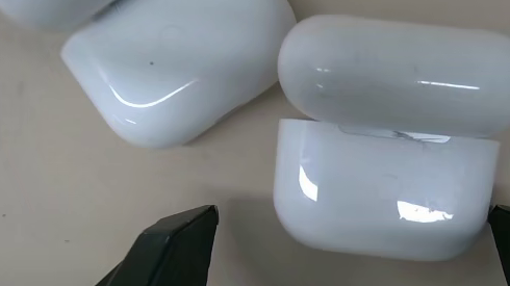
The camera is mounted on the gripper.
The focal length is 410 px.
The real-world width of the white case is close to 0.047 m.
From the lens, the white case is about 0.084 m away.
